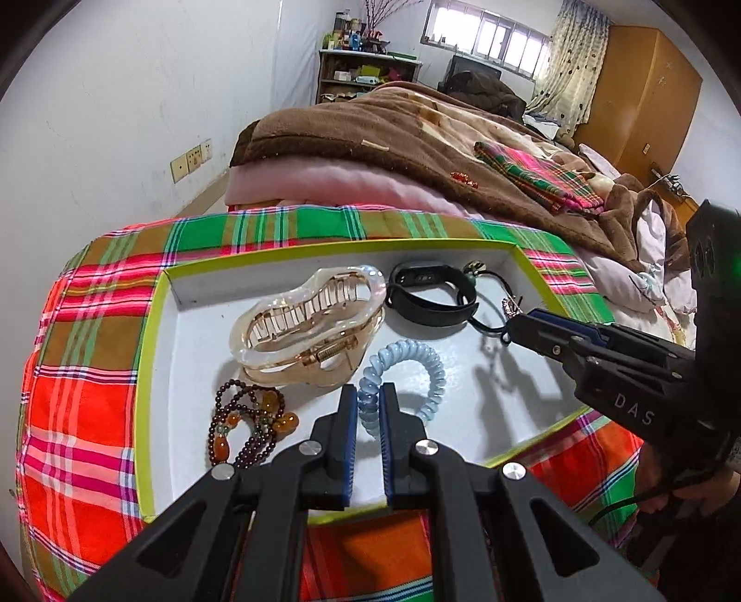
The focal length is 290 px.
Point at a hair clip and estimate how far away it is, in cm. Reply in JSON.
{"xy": [323, 337], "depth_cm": 13.7}
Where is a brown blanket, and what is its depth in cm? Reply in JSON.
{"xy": [410, 130], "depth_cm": 46.8}
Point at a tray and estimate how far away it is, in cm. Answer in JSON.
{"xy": [505, 396], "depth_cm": 16.6}
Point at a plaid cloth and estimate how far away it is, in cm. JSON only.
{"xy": [559, 189], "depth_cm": 45.7}
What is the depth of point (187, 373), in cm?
14.5
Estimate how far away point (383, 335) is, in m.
0.181
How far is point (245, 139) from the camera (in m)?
0.355
